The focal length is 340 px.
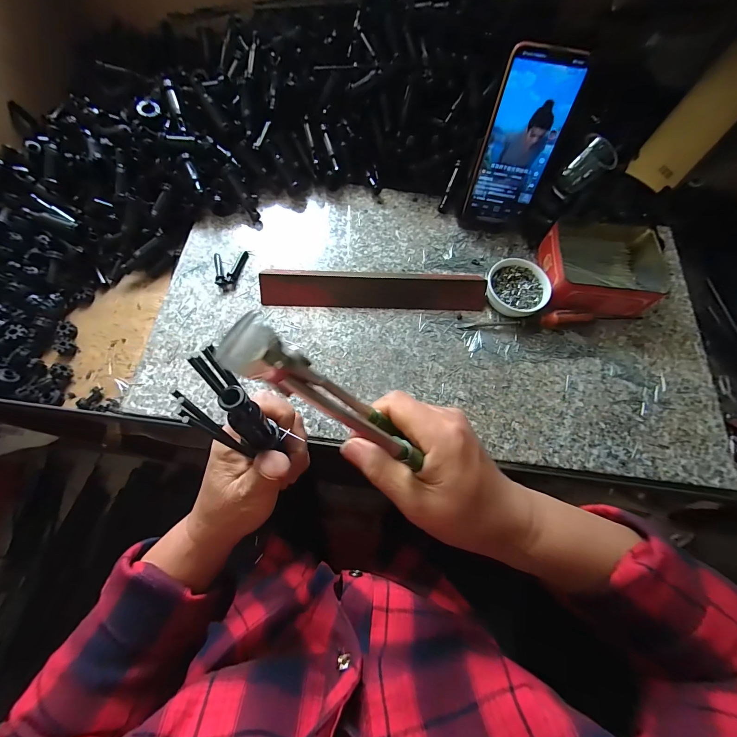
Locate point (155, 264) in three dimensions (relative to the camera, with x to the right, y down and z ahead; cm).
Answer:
(-26.8, -13.1, 43.0)

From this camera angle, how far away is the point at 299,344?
38.2cm

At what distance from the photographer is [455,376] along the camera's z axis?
378mm

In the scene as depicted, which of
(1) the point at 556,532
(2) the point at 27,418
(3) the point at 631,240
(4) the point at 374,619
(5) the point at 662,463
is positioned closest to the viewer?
(1) the point at 556,532

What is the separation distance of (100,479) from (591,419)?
4.266 feet

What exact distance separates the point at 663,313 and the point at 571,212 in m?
0.17

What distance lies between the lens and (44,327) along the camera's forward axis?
1.252ft

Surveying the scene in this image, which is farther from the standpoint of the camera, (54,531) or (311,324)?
(54,531)

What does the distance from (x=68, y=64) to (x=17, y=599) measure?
4.340ft

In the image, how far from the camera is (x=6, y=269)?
0.39 m

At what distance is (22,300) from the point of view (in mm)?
378

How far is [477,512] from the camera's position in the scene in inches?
7.58

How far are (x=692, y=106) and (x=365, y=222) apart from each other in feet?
1.53

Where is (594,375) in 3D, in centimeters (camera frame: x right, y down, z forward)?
(25.8, 0.8, 38.9)

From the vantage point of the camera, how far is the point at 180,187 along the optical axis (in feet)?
1.37

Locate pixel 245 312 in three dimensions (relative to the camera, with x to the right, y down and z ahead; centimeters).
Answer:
(-14.1, -6.5, 39.4)

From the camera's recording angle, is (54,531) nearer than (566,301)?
No

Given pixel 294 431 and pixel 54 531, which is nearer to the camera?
pixel 294 431

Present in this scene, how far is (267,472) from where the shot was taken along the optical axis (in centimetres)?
18.9

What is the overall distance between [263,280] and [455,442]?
296mm

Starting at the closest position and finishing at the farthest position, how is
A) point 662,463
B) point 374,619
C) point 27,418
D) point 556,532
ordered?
point 556,532, point 374,619, point 662,463, point 27,418

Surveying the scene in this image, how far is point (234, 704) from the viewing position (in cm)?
20.3

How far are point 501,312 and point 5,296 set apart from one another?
1.818ft
